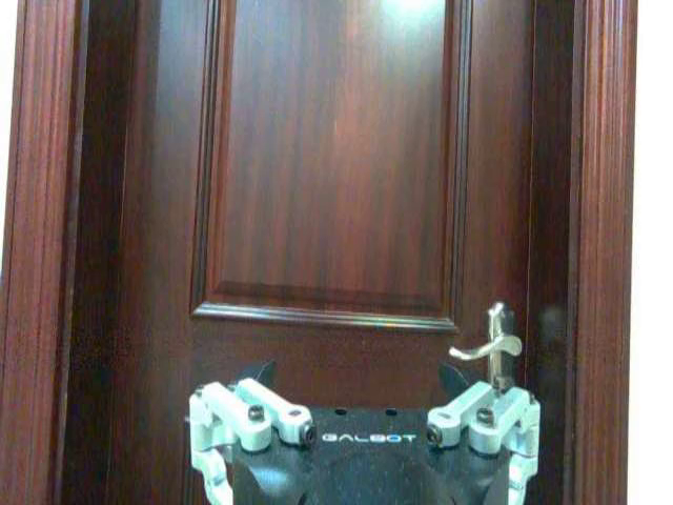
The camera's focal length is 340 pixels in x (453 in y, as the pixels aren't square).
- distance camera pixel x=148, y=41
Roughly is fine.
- The depth is 55 centimetres.
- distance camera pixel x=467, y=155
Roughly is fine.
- The depth is 58 centimetres.
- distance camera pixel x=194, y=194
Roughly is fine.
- The depth is 55 centimetres.
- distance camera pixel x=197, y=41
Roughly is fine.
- The depth is 56 centimetres.
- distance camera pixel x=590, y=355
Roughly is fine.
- The depth is 46 centimetres.
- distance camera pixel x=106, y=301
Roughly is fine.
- The depth is 51 centimetres.
